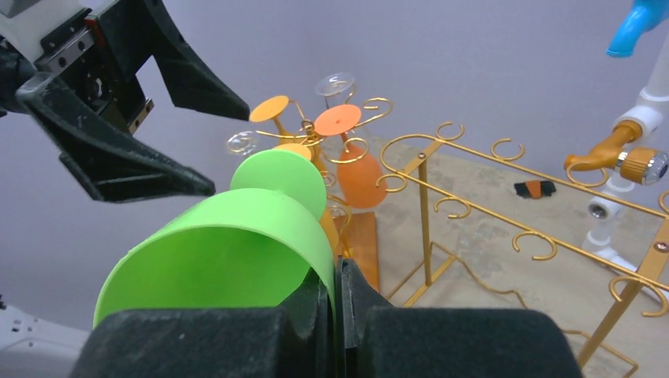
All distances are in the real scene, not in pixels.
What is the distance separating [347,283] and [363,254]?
0.613 meters

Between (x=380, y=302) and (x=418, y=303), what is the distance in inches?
22.88

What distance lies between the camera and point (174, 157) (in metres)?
0.765

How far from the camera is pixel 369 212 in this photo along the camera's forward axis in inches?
31.52

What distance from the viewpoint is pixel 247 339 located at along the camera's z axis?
32mm

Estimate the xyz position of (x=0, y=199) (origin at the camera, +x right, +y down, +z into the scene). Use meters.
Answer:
(-0.561, 0.012, 0.559)

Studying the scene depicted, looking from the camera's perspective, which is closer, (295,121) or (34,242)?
(34,242)

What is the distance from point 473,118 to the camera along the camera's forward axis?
31.04 inches

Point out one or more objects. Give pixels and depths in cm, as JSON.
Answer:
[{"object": "thin green wall", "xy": [229, 252], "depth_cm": 15.8}]

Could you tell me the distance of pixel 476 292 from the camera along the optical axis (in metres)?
0.619

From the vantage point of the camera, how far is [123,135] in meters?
0.223

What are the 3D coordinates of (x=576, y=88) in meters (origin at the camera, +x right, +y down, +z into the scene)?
(0.429, -0.189, 0.615)

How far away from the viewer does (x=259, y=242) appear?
16.4 cm

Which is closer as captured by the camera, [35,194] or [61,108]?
[61,108]

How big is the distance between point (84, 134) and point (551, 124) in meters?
0.759

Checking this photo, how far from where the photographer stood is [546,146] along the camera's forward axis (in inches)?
28.40

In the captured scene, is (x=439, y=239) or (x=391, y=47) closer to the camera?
(x=439, y=239)

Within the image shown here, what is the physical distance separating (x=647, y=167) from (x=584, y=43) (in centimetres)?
32.5
